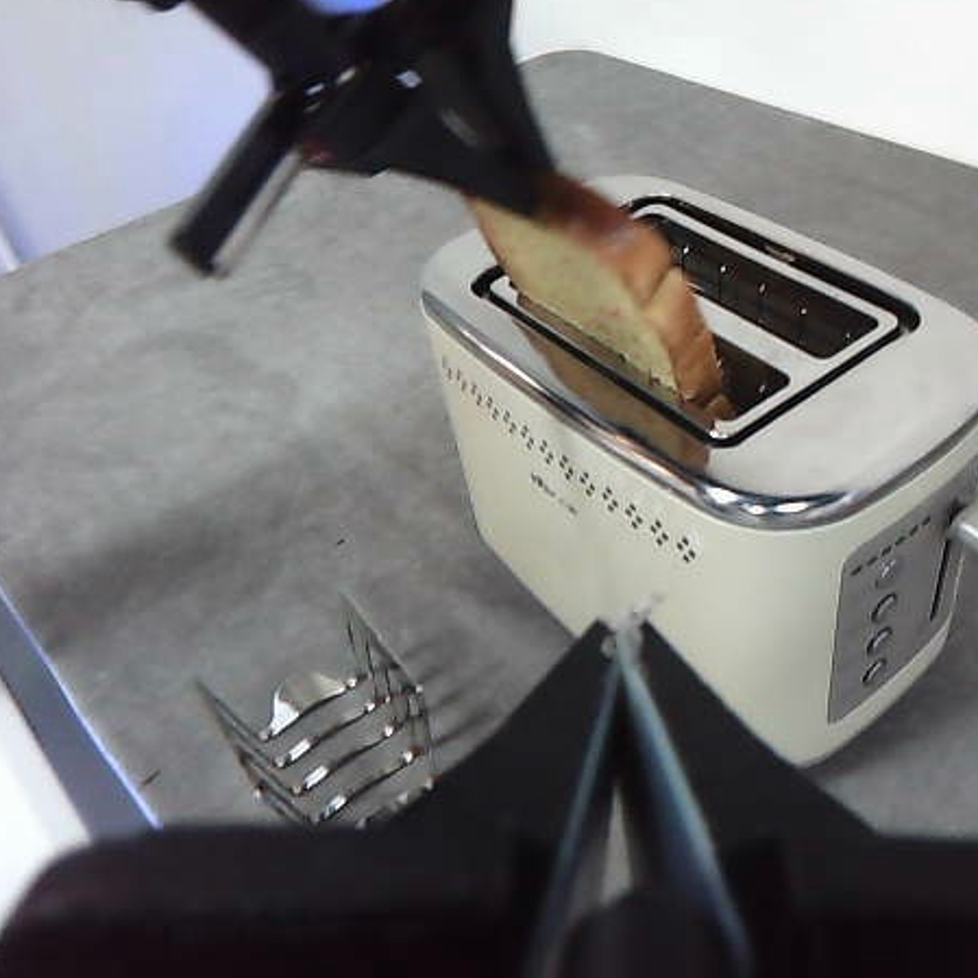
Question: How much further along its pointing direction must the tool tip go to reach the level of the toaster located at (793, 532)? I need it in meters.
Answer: Roughly 0.179 meters.

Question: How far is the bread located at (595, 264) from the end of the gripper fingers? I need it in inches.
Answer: It measures 8.8 inches.

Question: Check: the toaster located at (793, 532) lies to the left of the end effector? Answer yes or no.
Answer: no

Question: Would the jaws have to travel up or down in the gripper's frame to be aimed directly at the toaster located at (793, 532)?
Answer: You'd move down.

